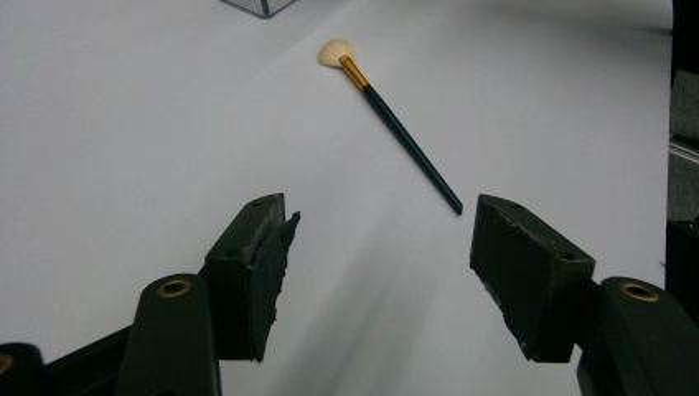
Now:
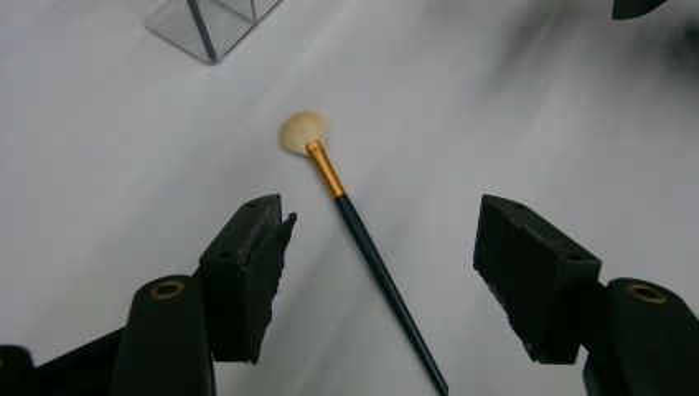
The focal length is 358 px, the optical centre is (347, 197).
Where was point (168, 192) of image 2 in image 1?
[234, 85]
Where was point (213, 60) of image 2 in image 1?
[267, 14]
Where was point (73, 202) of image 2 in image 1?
[161, 89]
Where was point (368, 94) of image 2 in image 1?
[383, 37]
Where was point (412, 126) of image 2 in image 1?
[419, 54]
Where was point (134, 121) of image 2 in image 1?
[208, 47]
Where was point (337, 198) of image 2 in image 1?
[364, 88]
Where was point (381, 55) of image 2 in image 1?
[392, 16]
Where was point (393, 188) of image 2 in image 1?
[407, 88]
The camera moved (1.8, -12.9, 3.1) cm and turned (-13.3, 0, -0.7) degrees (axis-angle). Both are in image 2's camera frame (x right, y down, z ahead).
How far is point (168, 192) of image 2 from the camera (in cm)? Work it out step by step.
Match in image 1: (234, 85)
Lens distortion: small
With the camera's turn undone = (234, 85) rotated by (13.3, 0, 0.7) degrees = (224, -17)
Parallax in y = -17 - 192 = -209 px
Pixels from centre = -17 - 197 = -214 px
Depth = (focal length · move down - pixels from centre · move ahead) / parallax = (358 · (-12.9) - (-214) · 3.1) / (-209) = (-4618.2 - (-663.4)) / (-209) = -3954.8 / (-209) = 18.9 cm
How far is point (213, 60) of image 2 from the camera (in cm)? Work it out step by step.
Match in image 1: (267, 14)
Lens distortion: small
With the camera's turn undone = (267, 14) rotated by (13.3, 0, 0.7) degrees = (257, -109)
Parallax in y = -109 - 60 = -169 px
Pixels from centre = -109 - 197 = -306 px
Depth = (focal length · move down - pixels from centre · move ahead) / parallax = (358 · (-12.9) - (-306) · 3.1) / (-169) = (-4618.2 - (-948.6)) / (-169) = -3669.6 / (-169) = 21.7 cm
